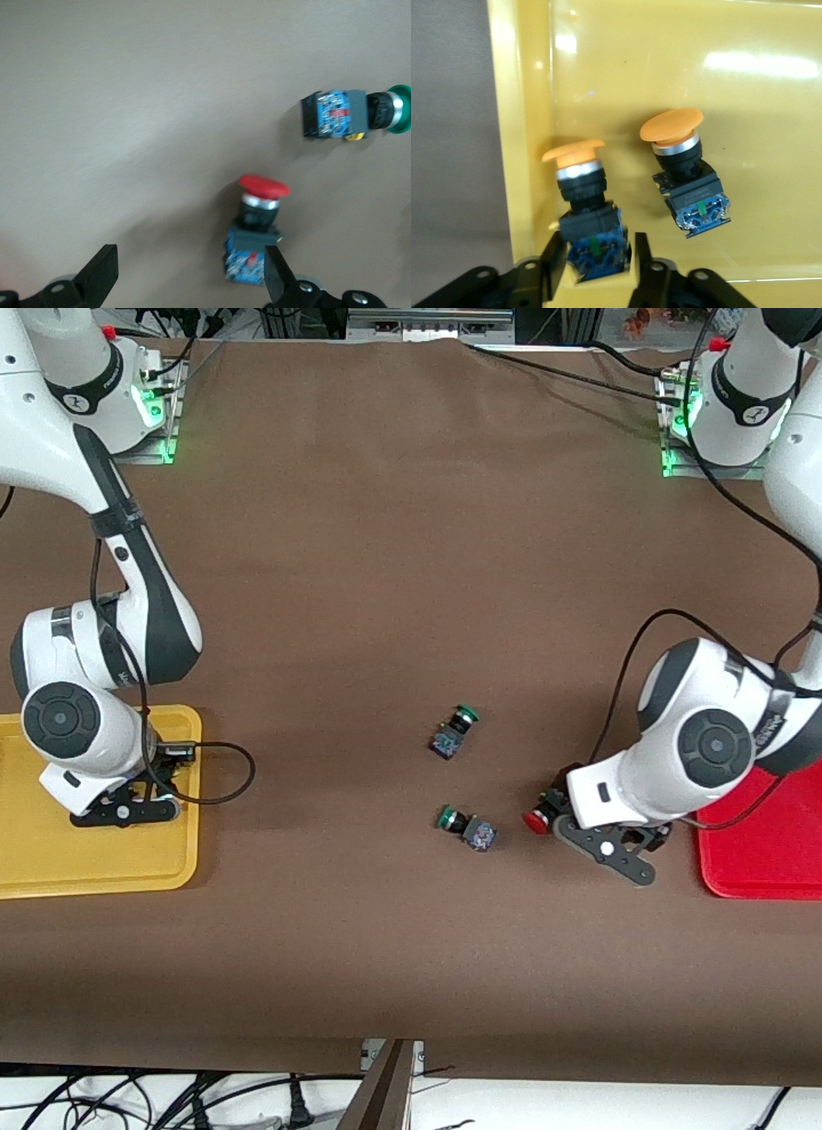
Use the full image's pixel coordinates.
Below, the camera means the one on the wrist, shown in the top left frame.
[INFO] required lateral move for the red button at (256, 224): Right
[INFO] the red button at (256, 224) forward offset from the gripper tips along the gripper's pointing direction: 2 cm
